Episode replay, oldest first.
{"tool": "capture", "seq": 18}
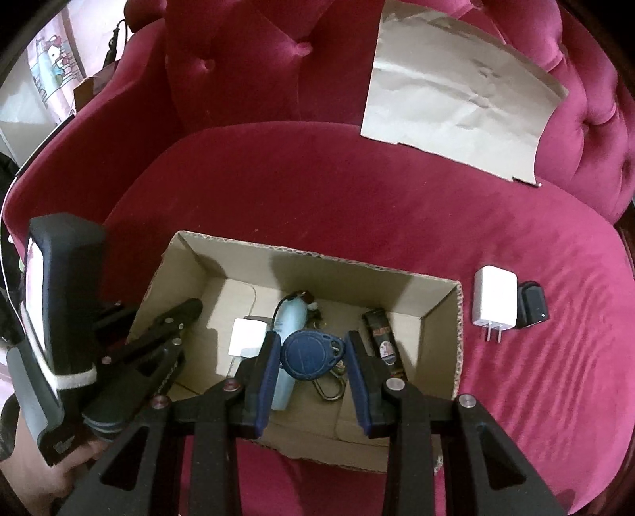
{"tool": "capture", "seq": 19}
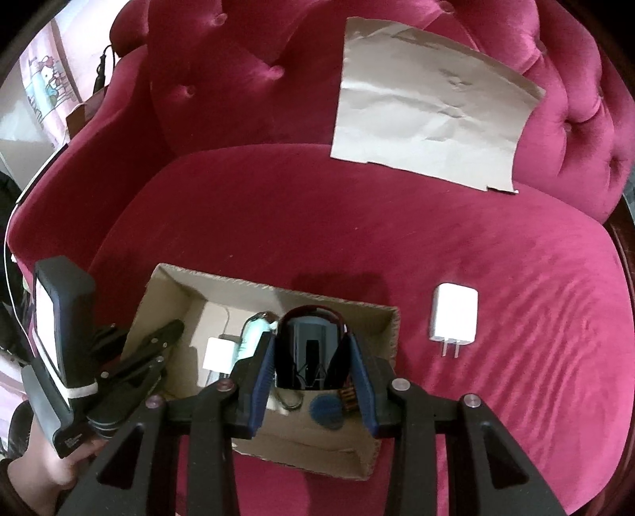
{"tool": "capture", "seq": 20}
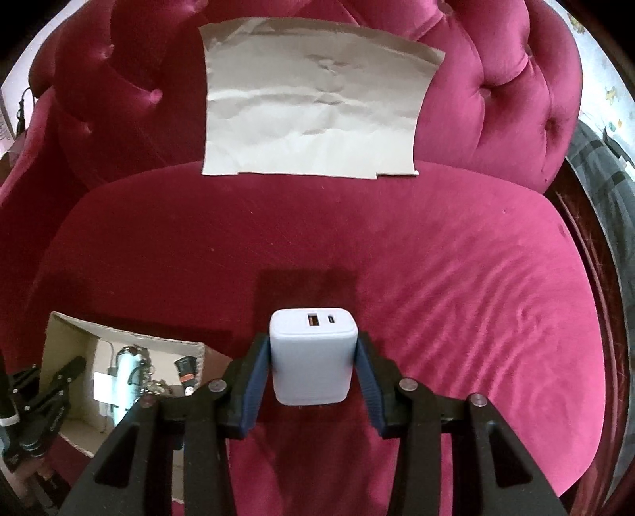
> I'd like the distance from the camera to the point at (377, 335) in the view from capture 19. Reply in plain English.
I'd say 19.9 cm.
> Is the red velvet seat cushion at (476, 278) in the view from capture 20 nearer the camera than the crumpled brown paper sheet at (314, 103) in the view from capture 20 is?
yes
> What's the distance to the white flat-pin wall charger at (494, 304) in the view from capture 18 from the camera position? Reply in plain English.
Looks like 16.5 cm.
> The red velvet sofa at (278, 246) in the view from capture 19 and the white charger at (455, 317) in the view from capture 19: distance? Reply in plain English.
~19.6 cm
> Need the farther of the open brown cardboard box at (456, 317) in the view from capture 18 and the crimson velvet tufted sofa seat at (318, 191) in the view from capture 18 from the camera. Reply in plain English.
I'd go with the crimson velvet tufted sofa seat.
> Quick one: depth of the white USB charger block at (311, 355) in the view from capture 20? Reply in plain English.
Around 11.0 cm.
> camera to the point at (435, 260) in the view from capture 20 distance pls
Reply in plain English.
Looks like 24.0 cm.
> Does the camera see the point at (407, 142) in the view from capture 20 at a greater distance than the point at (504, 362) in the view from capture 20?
yes
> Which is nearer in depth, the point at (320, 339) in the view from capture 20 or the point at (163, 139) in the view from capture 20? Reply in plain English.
The point at (320, 339) in the view from capture 20, I think.
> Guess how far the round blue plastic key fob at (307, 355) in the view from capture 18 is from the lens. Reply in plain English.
Estimated at 11.4 cm.
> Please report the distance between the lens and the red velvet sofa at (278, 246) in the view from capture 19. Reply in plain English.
I'd estimate 26.8 cm.
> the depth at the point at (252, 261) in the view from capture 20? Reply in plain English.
Its depth is about 24.1 cm.
